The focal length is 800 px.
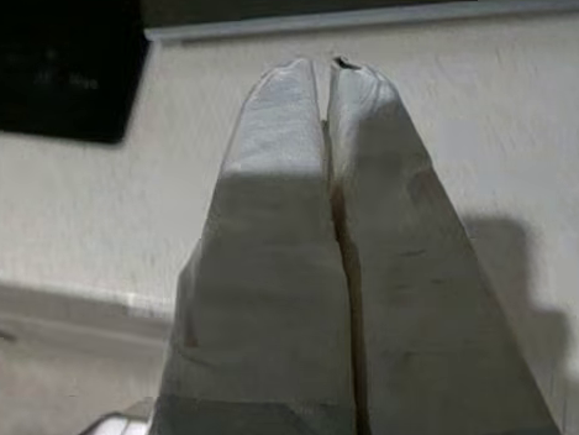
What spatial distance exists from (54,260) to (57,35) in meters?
0.162

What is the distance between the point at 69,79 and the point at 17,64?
4.3 cm

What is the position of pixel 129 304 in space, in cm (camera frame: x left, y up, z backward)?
(9.9, -5.2, -49.0)

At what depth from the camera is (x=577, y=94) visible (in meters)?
0.491

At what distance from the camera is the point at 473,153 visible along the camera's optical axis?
1.606 ft

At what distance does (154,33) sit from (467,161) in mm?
213

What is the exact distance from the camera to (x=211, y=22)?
0.492 m

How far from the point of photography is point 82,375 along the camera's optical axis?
4.427 ft

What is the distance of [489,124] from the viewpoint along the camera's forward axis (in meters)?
0.493

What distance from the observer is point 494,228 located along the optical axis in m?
0.475

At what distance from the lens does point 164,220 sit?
0.500 m

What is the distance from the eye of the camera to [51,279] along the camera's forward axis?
499 mm

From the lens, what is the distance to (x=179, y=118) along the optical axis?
51.8 centimetres

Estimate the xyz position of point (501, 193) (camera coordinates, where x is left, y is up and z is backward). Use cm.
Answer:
(-12.5, 1.5, -48.0)

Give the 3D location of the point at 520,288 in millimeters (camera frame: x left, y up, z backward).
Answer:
(-129, -39, -463)

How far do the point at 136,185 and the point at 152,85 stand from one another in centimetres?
7.1
